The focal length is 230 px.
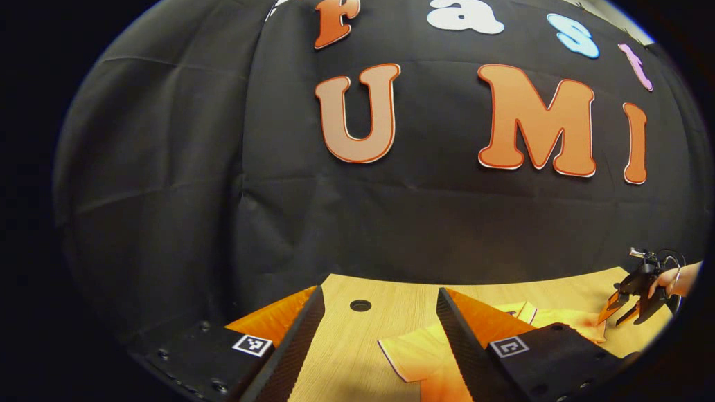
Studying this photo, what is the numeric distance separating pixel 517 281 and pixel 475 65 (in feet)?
2.388

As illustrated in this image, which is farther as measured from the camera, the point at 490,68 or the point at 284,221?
the point at 284,221

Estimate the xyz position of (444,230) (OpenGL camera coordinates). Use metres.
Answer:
(0.232, -0.091, -0.557)

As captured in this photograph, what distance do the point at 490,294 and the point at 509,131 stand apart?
504 millimetres

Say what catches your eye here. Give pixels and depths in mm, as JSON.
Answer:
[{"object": "black cloth wall", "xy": [424, 219], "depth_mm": 572}]

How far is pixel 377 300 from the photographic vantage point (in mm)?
532

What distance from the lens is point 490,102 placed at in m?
0.415

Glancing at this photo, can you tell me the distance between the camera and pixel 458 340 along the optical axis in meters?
0.087

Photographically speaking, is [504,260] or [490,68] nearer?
[490,68]

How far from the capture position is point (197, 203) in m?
0.515

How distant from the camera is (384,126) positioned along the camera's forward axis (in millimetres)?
551

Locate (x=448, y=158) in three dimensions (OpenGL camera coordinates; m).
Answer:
(0.223, 0.119, -0.504)

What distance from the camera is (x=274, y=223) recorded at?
2.266ft

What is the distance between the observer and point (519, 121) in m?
0.392

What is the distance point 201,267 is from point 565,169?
1.056 meters

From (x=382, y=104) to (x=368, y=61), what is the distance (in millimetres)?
174

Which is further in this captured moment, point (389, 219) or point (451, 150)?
point (389, 219)

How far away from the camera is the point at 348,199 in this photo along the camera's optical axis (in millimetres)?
660
